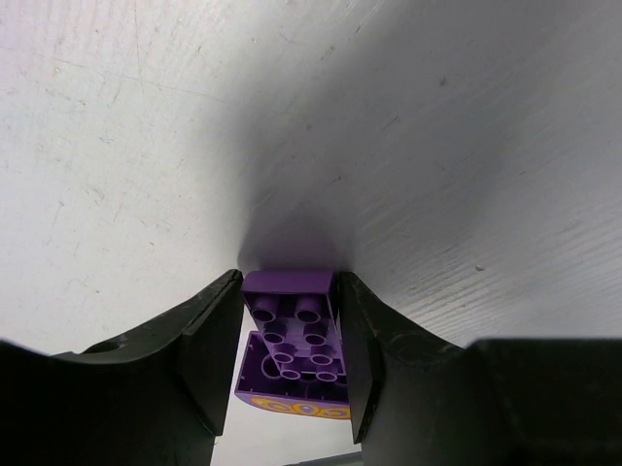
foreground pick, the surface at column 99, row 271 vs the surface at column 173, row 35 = The surface at column 173, row 35.
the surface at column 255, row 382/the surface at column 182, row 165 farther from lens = The surface at column 255, row 382.
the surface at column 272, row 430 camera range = 0.311 m.
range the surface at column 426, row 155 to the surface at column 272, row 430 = 0.281 m.
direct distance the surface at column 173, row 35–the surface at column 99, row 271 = 0.119 m.
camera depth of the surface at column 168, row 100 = 0.102 m.
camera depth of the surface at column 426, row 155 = 0.104 m.
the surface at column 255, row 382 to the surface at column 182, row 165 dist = 0.102 m.
